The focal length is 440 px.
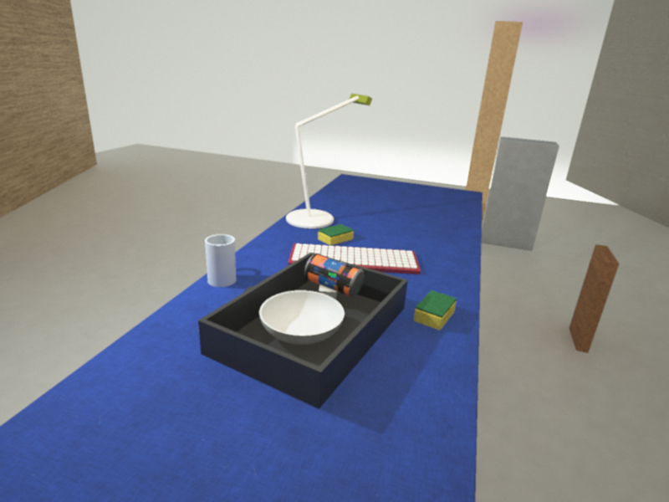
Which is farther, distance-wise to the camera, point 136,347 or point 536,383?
point 536,383

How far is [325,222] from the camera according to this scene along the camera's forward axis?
1475 mm

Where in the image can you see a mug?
(221,260)

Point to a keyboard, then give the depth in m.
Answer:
(364,258), 1.227 m

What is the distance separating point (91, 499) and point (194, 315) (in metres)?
0.43

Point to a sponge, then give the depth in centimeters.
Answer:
[335, 234], 133.5 centimeters

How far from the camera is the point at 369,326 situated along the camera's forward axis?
2.733 feet

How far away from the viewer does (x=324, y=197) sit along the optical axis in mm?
1792

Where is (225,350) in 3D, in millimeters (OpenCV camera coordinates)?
(-195, 179, 786)

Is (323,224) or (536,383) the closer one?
(323,224)

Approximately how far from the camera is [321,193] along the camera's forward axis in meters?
1.84

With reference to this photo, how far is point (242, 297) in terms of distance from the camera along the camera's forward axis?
880mm

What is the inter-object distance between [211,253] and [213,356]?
30.0 centimetres

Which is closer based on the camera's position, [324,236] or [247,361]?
[247,361]

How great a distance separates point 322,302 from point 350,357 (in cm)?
19.4

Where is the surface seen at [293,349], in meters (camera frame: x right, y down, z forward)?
(-0.079, 0.190, 0.851)

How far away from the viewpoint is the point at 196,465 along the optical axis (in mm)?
604

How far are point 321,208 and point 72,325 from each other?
4.956 feet

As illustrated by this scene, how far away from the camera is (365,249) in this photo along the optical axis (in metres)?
1.28

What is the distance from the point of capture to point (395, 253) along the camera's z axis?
1266mm
